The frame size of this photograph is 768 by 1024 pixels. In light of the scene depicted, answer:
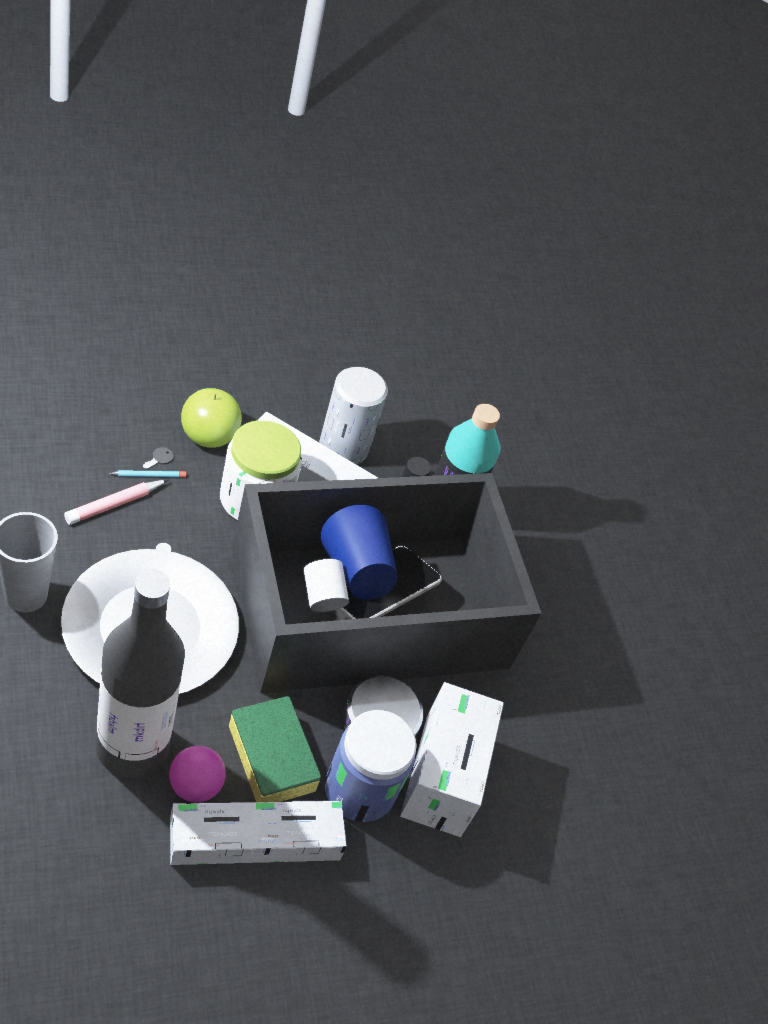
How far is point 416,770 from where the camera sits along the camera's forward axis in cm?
131.4

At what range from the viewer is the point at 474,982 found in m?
1.228

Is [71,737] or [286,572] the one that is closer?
[71,737]

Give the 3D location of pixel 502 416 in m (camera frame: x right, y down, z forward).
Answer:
(0.164, -0.132, 1.721)

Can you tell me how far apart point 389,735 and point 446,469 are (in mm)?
391

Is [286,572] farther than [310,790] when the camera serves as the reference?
Yes

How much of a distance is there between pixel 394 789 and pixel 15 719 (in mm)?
401

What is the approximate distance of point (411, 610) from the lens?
148.3cm

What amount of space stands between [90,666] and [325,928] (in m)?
0.371

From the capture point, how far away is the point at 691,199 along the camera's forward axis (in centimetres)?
214.5

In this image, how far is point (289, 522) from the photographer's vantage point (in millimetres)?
1453

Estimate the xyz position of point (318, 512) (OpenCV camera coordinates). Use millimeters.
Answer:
(-76, 1, 1450)

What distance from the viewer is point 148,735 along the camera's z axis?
47.84 inches

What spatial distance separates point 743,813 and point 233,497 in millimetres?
693

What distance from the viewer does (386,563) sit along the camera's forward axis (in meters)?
1.386

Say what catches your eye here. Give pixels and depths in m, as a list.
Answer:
- box (256, 832): 1.237 m
- cylinder (326, 585): 1.363 m

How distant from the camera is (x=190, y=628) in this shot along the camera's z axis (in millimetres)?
1401

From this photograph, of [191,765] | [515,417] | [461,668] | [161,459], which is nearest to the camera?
[191,765]
